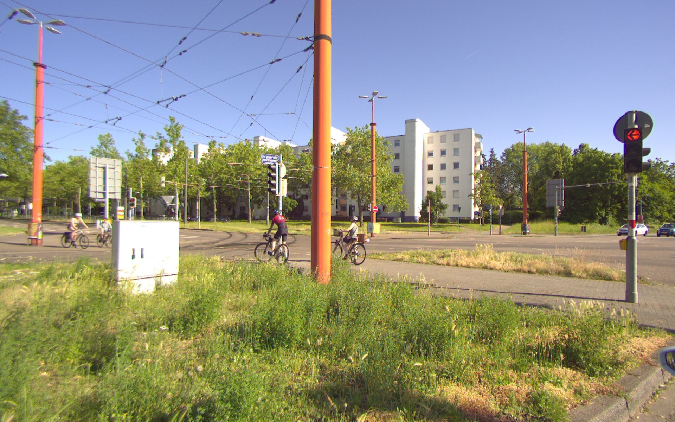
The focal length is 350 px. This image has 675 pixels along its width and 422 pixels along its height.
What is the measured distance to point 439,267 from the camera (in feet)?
34.7

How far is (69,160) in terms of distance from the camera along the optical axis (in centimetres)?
6168

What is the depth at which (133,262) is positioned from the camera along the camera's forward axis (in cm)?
666

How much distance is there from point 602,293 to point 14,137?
251 ft

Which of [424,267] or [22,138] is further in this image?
[22,138]

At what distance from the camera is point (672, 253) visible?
592 inches

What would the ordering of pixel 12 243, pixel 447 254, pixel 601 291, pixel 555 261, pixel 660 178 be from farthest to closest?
pixel 660 178, pixel 12 243, pixel 447 254, pixel 555 261, pixel 601 291

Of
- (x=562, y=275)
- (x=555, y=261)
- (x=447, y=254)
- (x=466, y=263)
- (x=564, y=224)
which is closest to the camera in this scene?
(x=562, y=275)

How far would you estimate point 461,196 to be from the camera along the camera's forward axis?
70026 millimetres

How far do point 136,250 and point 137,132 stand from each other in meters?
52.3

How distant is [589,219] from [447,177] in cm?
2507

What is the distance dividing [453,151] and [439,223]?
2000 centimetres

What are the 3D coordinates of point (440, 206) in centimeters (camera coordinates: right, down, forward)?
(1707, -111, 5903)

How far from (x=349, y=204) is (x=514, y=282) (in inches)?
2762

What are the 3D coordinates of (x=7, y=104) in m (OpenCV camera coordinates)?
(-52.19, -16.47, 54.25)

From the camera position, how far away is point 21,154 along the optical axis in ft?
192

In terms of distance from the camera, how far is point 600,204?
57.5 m

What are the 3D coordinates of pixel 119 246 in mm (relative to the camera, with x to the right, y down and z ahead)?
(-4121, 592, 6465)

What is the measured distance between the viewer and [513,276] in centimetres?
894

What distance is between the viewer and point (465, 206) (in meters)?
69.6

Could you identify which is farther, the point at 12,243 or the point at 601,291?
the point at 12,243

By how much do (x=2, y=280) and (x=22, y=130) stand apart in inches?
2836

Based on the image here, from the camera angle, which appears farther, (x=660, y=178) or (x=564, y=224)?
(x=660, y=178)
